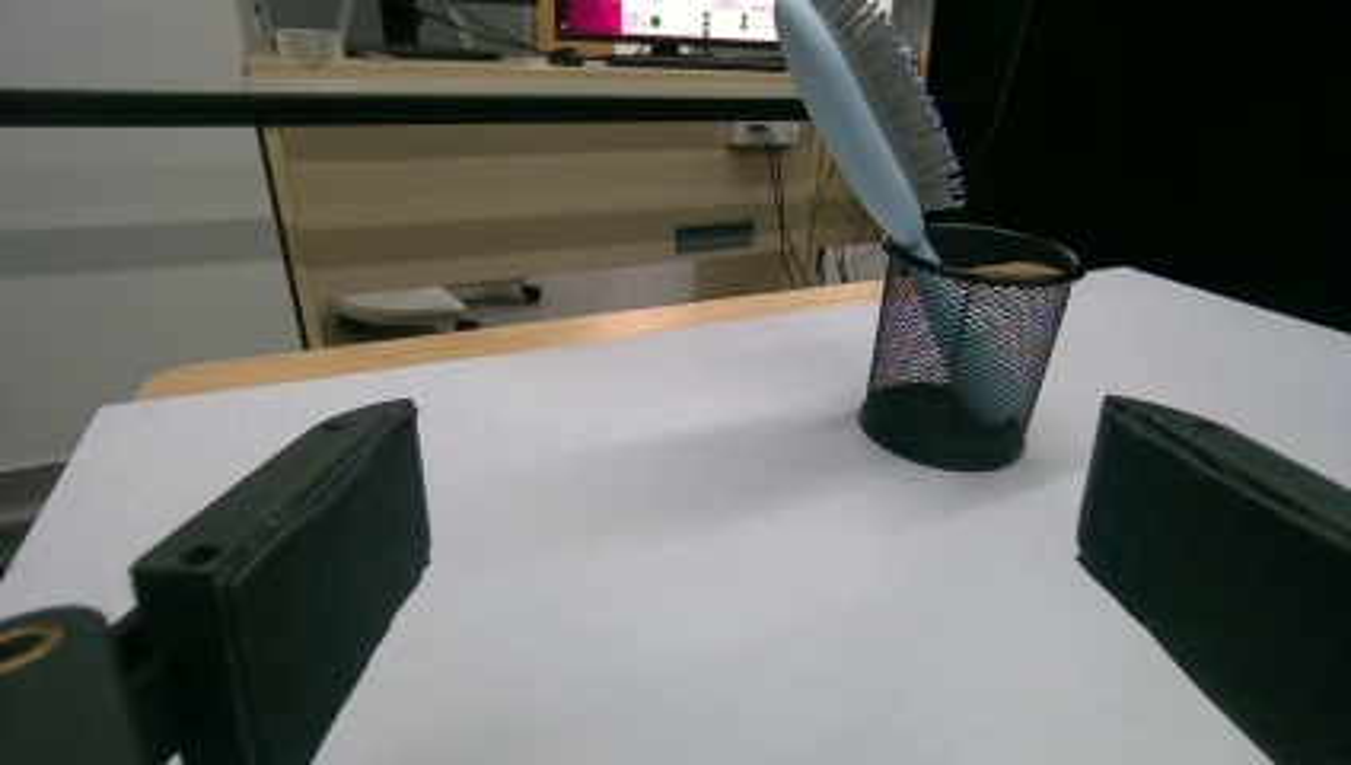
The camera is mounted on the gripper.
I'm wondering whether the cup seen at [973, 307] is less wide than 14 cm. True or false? True.
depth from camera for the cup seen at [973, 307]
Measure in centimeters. By my estimate, the cup seen at [973, 307] is 29.4 cm from the camera.
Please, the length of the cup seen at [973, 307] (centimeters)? The estimate for the length of the cup seen at [973, 307] is 12.6 cm.
